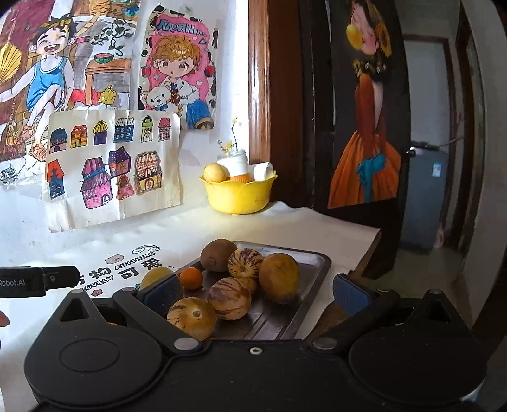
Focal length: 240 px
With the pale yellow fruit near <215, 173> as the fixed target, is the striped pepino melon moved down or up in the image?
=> up
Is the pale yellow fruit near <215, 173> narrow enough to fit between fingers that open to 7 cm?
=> yes
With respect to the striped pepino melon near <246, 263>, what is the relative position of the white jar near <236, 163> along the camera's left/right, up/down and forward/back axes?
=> left by 3.6 cm, then up by 20.0 cm, then forward by 27.9 cm
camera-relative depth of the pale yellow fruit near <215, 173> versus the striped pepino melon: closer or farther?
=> farther
